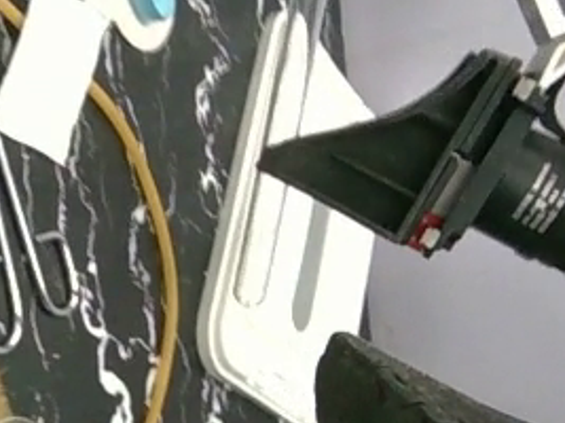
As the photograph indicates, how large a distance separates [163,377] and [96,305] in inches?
3.16

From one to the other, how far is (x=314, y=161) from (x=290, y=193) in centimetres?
23.8

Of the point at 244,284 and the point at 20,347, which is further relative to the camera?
the point at 244,284

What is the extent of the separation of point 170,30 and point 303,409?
31.0cm

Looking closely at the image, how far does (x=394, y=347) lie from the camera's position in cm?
90.5

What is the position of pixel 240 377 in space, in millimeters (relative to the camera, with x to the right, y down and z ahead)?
(-31, 115, 646)

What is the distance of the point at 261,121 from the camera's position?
0.687 meters

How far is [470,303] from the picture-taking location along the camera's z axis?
87.0cm

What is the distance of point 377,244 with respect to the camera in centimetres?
89.8

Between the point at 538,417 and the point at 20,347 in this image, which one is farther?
the point at 538,417

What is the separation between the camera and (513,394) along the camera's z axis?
869mm

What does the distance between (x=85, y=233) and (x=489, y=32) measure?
0.443m

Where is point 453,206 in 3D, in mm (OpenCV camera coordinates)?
(76, -2, 455)

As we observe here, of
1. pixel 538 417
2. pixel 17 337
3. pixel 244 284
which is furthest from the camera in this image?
pixel 538 417

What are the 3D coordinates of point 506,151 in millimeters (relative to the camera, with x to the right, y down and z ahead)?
(97, -27, 451)

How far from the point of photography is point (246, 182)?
0.664 metres

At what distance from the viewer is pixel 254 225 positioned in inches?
26.36

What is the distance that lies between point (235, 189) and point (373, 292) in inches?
11.36

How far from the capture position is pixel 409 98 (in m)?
0.860

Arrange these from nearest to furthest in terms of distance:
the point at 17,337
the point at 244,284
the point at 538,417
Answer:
the point at 17,337
the point at 244,284
the point at 538,417

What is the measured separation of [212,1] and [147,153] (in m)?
0.139

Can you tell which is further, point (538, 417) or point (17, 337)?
point (538, 417)

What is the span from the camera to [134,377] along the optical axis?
552mm
